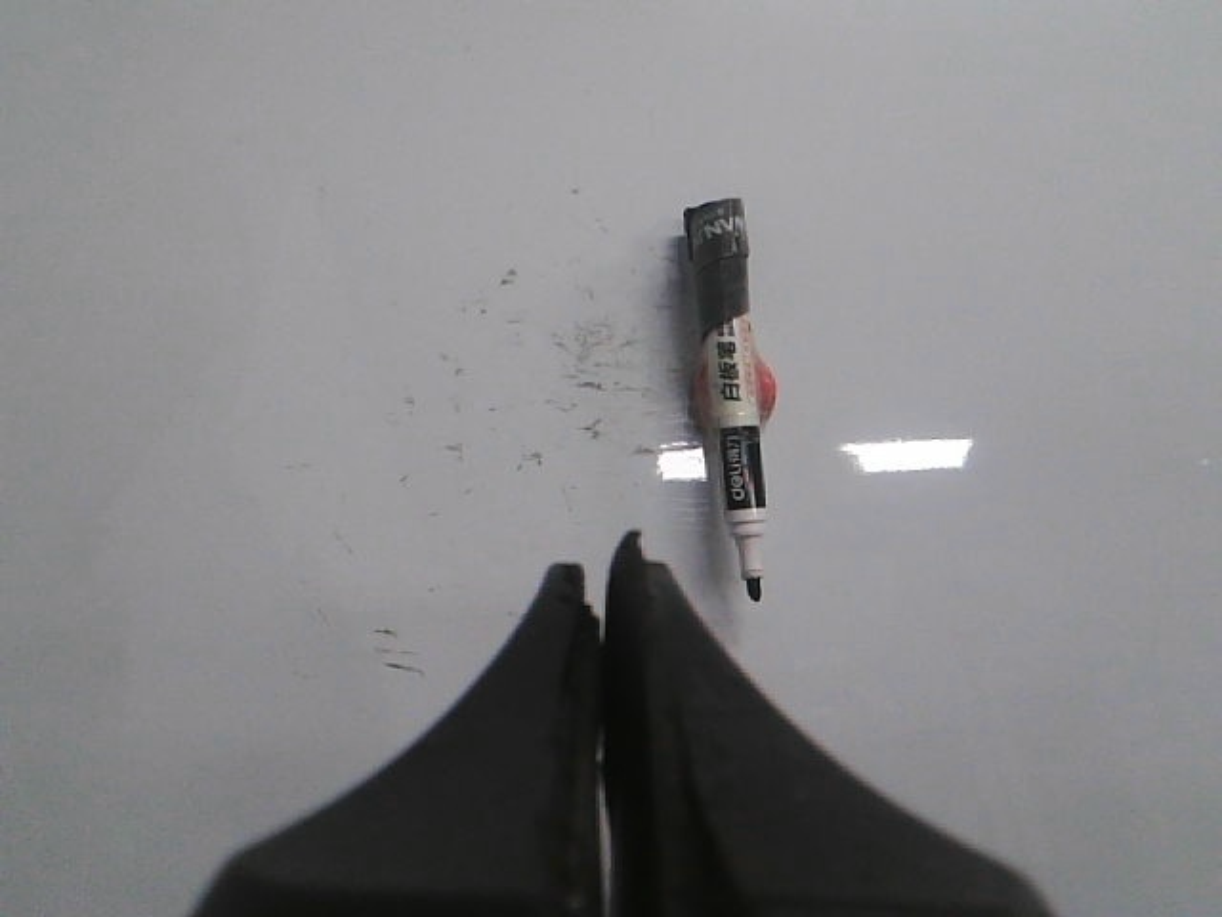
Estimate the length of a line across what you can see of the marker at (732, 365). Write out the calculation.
True size ≈ 13.1 cm
Edge pixels: (723, 199), (744, 581)
Apparent size = sqrt((744 - 723)^2 + (581 - 199)^2) = 383 px
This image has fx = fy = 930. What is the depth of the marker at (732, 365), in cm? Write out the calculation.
Distance from the camera = focal length * true size / apparent size = 930 * 13.1 / 383 = 31.8 cm
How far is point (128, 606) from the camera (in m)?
0.331
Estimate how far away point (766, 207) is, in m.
0.353
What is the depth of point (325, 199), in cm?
34.9
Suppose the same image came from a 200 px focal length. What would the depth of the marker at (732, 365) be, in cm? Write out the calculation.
Distance from the camera = focal length * true size / apparent size = 200 * 13.1 / 383 = 6.8 cm
